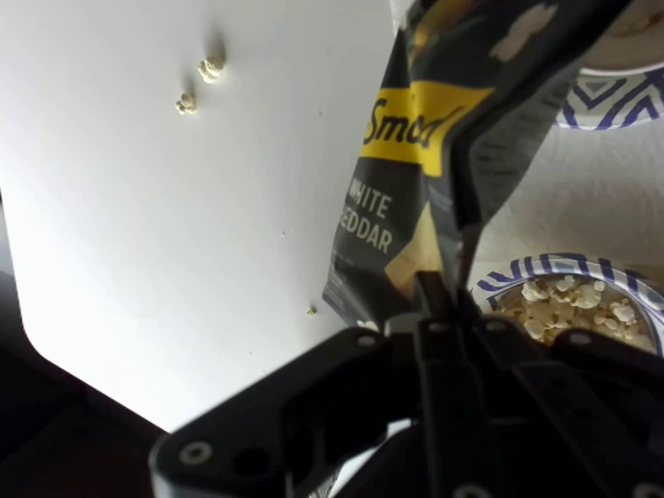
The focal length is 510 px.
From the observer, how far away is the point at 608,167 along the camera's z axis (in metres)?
0.302

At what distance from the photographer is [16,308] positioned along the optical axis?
3.940 ft

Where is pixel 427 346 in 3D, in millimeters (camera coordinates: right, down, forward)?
(23, 23, 120)

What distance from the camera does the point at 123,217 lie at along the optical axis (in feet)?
1.794

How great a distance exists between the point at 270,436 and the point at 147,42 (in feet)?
1.451

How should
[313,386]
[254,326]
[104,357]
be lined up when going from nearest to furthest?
[313,386], [254,326], [104,357]

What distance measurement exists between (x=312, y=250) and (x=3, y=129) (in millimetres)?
424

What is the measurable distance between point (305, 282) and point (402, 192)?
0.302 meters

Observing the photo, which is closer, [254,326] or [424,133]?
[424,133]

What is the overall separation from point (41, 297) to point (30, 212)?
0.122 m

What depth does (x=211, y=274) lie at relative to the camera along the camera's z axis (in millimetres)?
509

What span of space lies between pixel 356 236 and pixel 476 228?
0.047 metres

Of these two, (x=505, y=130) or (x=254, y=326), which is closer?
(x=505, y=130)

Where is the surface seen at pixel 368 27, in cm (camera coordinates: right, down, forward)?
(2.5, -15.2, 34.8)

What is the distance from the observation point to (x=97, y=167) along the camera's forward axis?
0.540 m

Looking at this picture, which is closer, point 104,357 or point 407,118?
point 407,118

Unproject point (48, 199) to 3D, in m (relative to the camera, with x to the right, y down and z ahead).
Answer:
(-0.334, -0.058, 0.605)

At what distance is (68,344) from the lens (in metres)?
0.691

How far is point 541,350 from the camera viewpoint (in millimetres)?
121

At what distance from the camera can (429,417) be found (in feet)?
0.289

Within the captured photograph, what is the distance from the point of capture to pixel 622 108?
0.264m

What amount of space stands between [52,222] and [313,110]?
0.397 meters

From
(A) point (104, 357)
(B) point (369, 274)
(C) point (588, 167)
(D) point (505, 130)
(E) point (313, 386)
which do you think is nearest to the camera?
(E) point (313, 386)
